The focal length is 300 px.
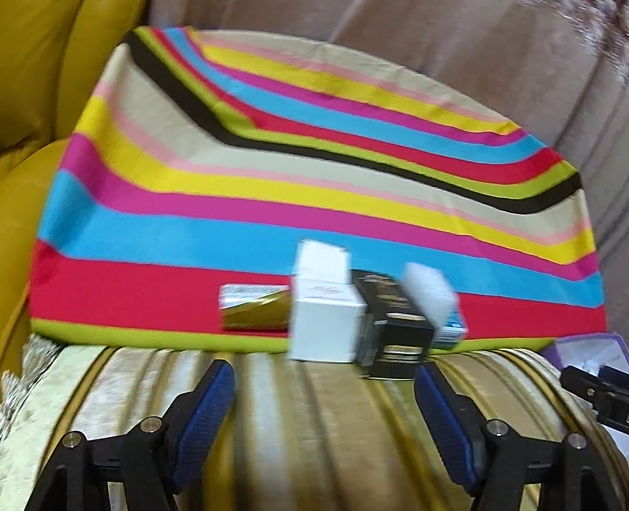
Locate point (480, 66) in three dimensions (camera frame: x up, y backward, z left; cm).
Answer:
(47.9, -56.4, -40.0)

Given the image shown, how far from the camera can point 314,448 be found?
114 millimetres

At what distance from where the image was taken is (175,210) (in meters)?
0.28

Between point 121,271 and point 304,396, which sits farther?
point 121,271

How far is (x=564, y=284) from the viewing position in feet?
1.30

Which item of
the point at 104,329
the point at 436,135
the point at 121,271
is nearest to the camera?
the point at 104,329

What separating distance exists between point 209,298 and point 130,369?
81 millimetres

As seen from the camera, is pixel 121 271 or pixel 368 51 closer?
pixel 121 271

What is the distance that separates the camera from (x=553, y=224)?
0.49 m

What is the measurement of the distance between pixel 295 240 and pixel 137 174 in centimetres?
19.0

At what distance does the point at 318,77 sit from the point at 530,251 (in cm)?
52.9

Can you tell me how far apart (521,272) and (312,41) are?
1.930 feet

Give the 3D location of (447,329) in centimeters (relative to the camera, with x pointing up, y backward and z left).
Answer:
(-5.2, -20.0, -9.6)

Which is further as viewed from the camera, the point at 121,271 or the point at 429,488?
the point at 121,271

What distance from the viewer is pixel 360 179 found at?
1.372ft

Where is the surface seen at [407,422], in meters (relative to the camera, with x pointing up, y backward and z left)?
(-0.085, -0.134, -0.048)

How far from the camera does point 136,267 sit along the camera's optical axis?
218 mm

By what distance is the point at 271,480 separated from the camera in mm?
96

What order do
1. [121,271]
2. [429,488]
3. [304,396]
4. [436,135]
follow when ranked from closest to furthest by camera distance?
1. [429,488]
2. [304,396]
3. [121,271]
4. [436,135]

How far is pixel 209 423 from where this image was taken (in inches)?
3.22

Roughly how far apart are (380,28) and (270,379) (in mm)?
689

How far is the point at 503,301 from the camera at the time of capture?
0.30 meters

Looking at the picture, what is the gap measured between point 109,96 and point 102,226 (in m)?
0.14
